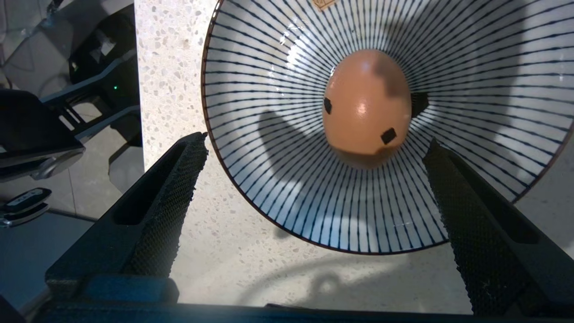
Where along the depth axis is the spot at pixel <289, 35>, counting from the camera (centimetres)? Tell me briefly.
Answer: It's 16.1 centimeters away.
How far is the spot at pixel <252, 20> from me, looking through this camera (centimetres)? Tell me briefly.
Answer: I'd estimate 15.3 centimeters.
Looking at this photo, what's the depth of the spot at pixel <550, 219> (centimetres)? Tell me briefly.
Answer: Looks like 18.2 centimeters.
How far back from the lens is the spot at pixel <250, 270> (centimetres)? Tell me briefly.
Answer: It's roughly 24.3 centimeters from the lens.
Which has the larger depth value, the spot at pixel <224, 125> or the spot at pixel <325, 281>? Tell me briefly.
Answer: The spot at pixel <325, 281> is further.
